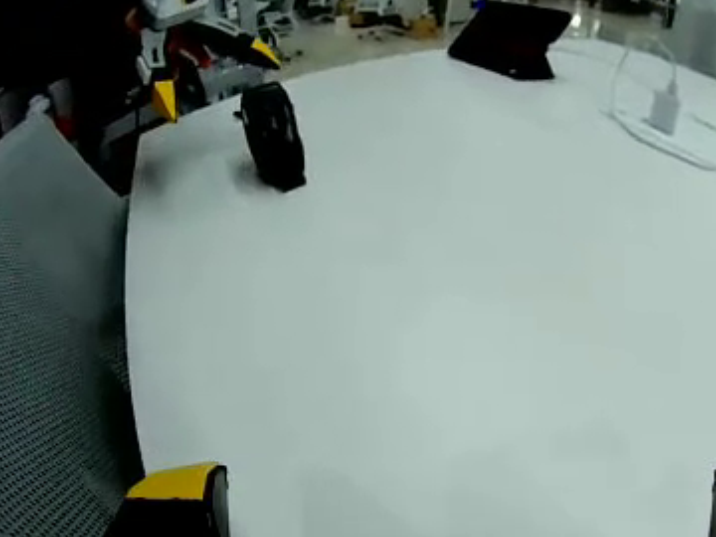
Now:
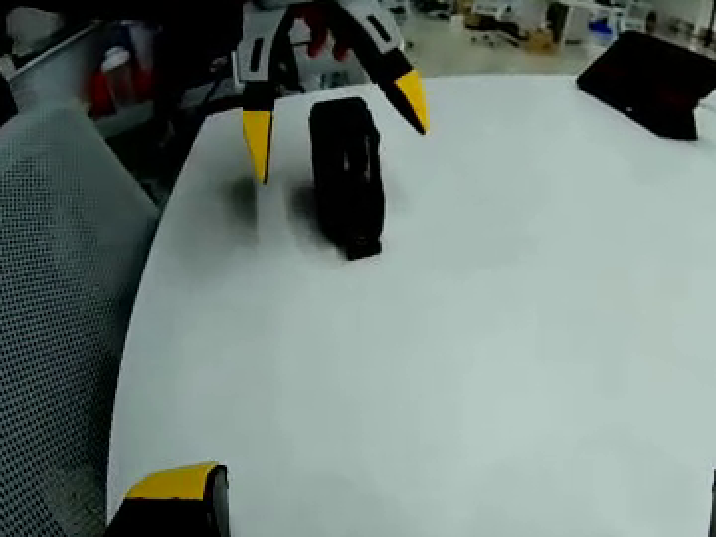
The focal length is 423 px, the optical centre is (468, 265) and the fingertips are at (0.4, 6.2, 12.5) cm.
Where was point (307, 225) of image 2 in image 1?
[249, 183]
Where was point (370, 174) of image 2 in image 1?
[292, 134]
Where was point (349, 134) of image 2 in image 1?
[273, 104]
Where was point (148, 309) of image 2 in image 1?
[137, 297]
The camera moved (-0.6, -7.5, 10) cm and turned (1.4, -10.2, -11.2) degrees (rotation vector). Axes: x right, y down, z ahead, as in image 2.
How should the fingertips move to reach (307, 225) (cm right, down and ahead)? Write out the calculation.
Same point in image 1: (249, 183)
Lens distortion: too large to triangulate
Depth by eye ≈ 29.3 cm
Right of the camera ≈ -11.8 cm
Down from the camera ≈ -2.9 cm
Offset = (right, down, depth) − fingertips = (-11.8, -2.9, 29.3) − (0.4, 6.2, 12.5) = (-12.2, -9.1, 16.8) cm
Between the fingers? no
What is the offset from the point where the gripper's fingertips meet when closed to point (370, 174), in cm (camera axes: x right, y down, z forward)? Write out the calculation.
Same point in image 1: (292, 134)
Lens distortion: too large to triangulate
Depth by eye ≈ 27.0 cm
Right of the camera ≈ -6.5 cm
Down from the camera ≈ -6.1 cm
Offset = (right, down, depth) − fingertips = (-6.5, -6.1, 27.0) − (0.4, 6.2, 12.5) = (-6.9, -12.3, 14.5) cm
Between the fingers? no
